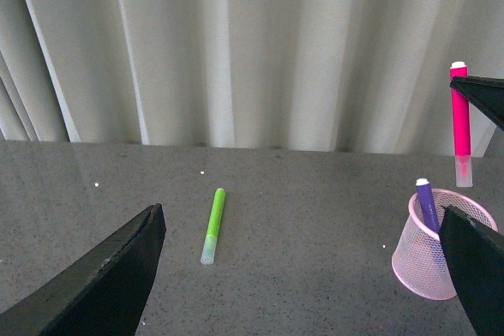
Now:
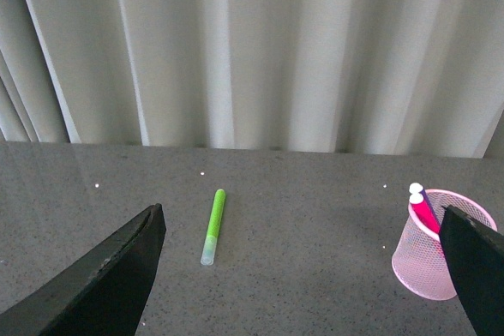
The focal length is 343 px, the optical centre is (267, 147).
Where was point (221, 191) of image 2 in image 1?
[221, 190]
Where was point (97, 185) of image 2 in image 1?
[96, 184]
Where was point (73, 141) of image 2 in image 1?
[72, 140]
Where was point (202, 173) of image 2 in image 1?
[202, 172]
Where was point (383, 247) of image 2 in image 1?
[383, 246]
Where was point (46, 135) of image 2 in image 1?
[46, 134]
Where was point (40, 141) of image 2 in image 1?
[40, 140]
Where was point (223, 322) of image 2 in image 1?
[223, 322]
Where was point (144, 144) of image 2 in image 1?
[144, 143]
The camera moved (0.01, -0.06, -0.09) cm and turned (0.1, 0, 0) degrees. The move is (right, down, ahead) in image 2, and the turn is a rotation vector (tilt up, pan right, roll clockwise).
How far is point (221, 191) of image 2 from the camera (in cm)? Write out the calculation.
In image 1: (221, 190)
Lens distortion: small
With the camera's turn undone = (221, 190) rotated by (-0.1, 0, 0) degrees = (221, 191)
Shift in x = 221 − 221 = 0 px, too small to triangulate
Depth ≈ 52.5 cm
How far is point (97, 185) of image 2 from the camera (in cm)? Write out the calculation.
In image 1: (96, 184)
Lens distortion: small
With the camera's turn undone = (96, 184) rotated by (-0.1, 0, 0) degrees = (96, 185)
Shift in x = 96 − 97 = -1 px, too small to triangulate
Depth ≈ 54.4 cm
